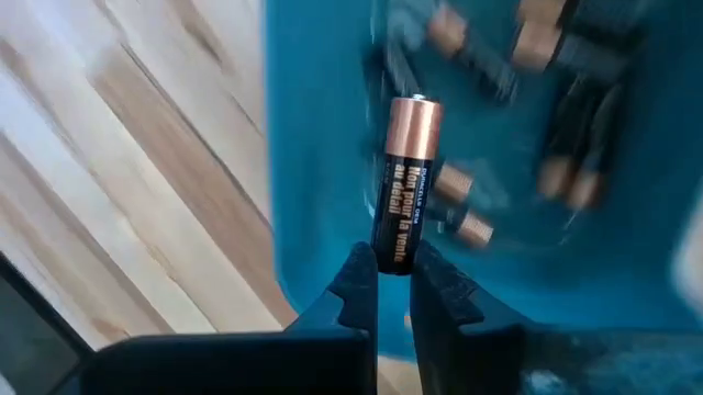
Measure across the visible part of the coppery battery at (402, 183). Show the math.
Real size ≈ 1.2 cm
Edges: (381, 180), (429, 188)
Size in the image = √((429 - 381)² + (188 - 180)²) = 49 px
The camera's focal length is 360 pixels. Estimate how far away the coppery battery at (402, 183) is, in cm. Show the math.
Distance from the camera = focal length × real size / size in the image = 360 × 1.2 / 49 = 8.8 cm
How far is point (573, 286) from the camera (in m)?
0.171
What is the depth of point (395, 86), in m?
0.175
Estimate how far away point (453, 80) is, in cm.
16.9
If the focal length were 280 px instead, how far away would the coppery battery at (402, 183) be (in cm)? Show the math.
Distance from the camera = focal length × real size / size in the image = 280 × 1.2 / 49 = 6.9 cm
